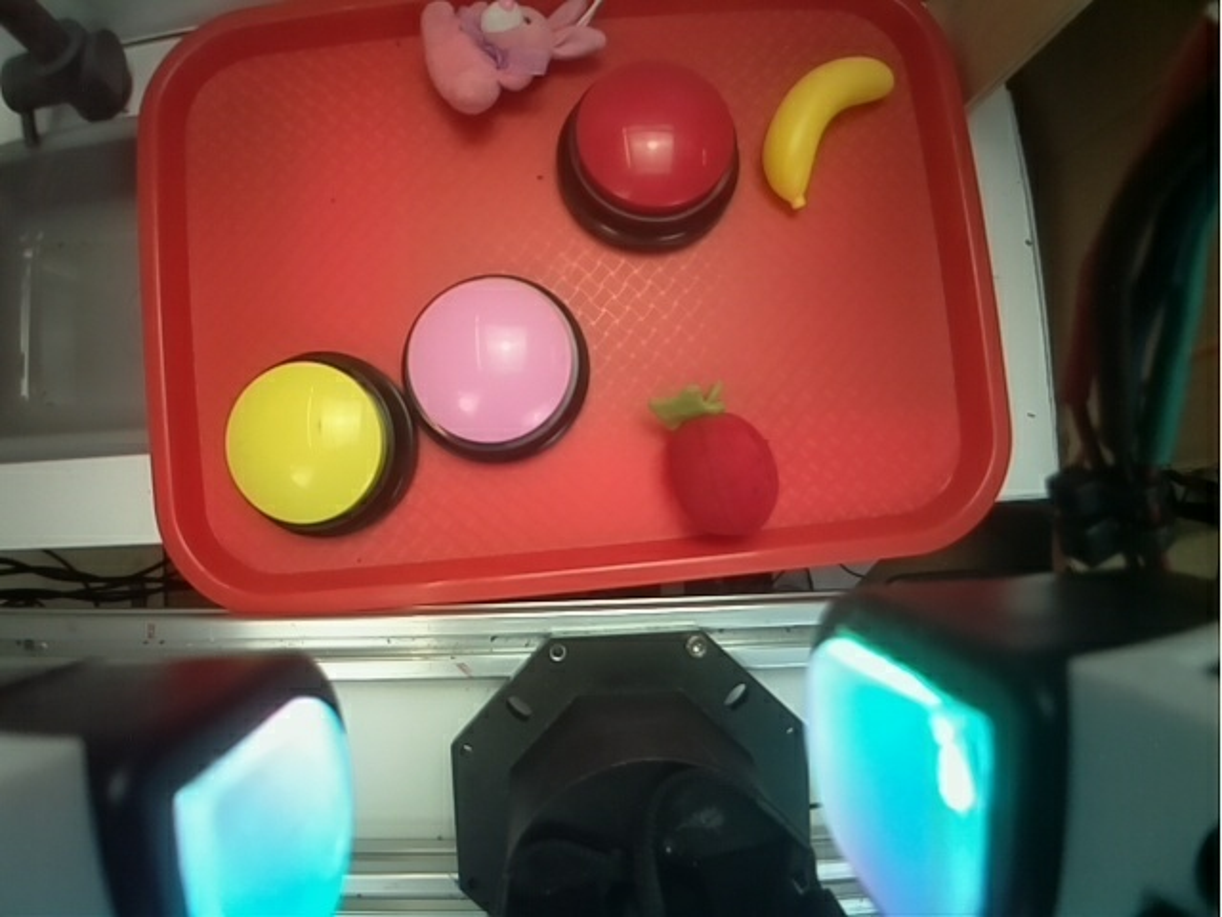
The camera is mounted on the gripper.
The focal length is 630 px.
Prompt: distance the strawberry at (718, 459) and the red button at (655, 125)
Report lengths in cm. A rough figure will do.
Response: My estimate is 15 centimeters.

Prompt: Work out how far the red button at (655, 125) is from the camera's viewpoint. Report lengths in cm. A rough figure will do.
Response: Close to 27 centimeters.

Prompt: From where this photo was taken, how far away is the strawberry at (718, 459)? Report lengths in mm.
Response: The camera is 271 millimeters from the strawberry at (718, 459).

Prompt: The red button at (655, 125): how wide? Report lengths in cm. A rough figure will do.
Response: 7 centimeters wide.

